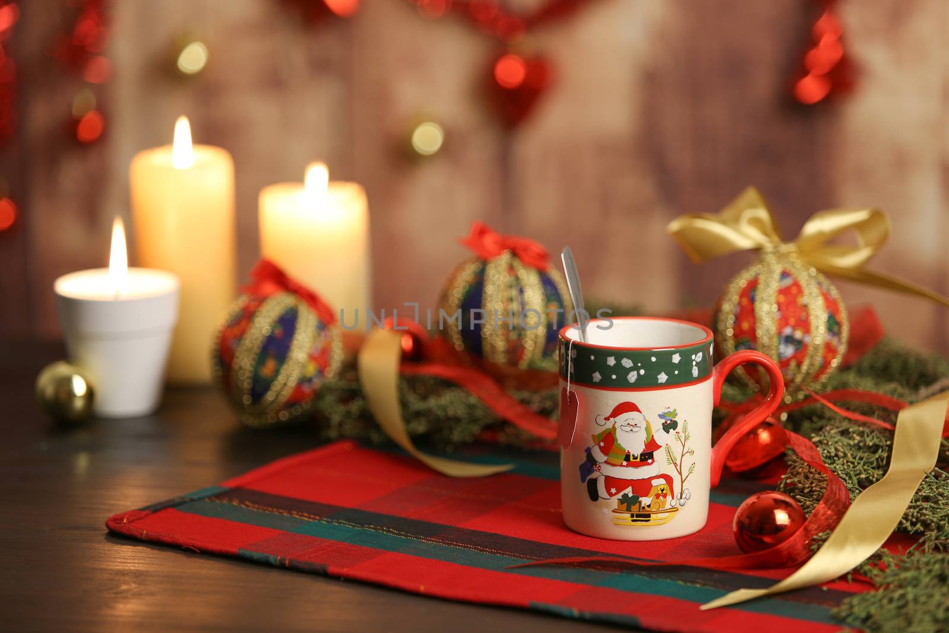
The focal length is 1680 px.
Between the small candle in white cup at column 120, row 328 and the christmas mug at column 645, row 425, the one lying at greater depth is the small candle in white cup.
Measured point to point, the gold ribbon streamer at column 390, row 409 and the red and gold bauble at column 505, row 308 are 8.9 cm apart.
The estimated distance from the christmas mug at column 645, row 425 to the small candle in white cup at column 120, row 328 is 35.2 cm.
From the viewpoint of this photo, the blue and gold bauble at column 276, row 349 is 94.6 cm away.
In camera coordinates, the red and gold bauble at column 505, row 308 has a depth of 95.6 cm.
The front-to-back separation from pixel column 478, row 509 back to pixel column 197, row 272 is 22.5 cm.
